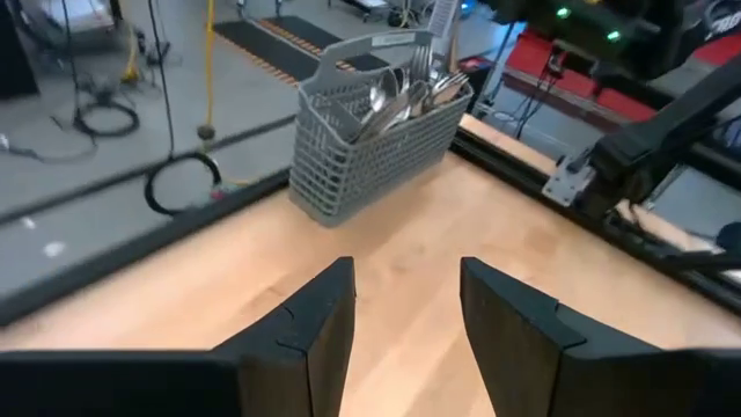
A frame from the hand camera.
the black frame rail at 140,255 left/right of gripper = left
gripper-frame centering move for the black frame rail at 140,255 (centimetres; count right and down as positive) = (-25.3, 11.9)
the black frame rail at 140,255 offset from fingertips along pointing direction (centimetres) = 25.1
